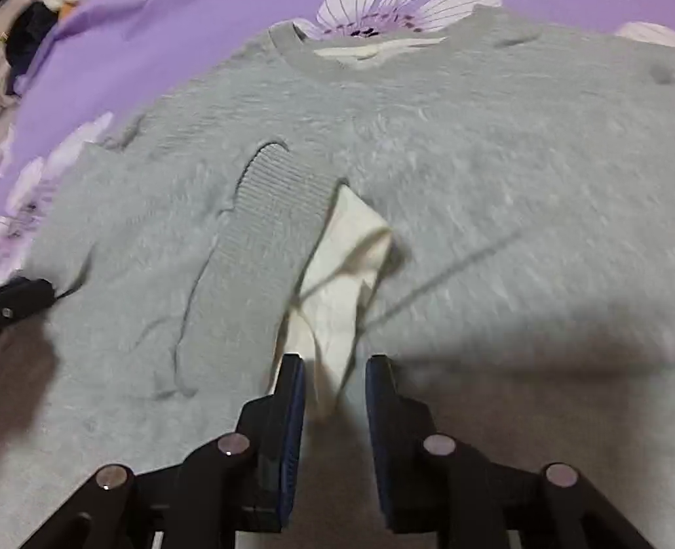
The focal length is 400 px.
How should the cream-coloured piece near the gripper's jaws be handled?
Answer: Grip gently, avoiding sharp tugs.
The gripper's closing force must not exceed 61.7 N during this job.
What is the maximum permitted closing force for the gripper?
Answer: The maximum permitted closing force is 61.7 N.
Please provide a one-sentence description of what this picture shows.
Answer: A gripper with two dark jaws is positioned over a grey sweater with a cream-coloured piece of cloth near its folded sleeve, laid out on a purple cover with a floral pattern.
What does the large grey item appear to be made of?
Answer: Soft knitted fabric.
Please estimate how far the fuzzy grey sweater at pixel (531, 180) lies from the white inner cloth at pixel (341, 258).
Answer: 8.5cm
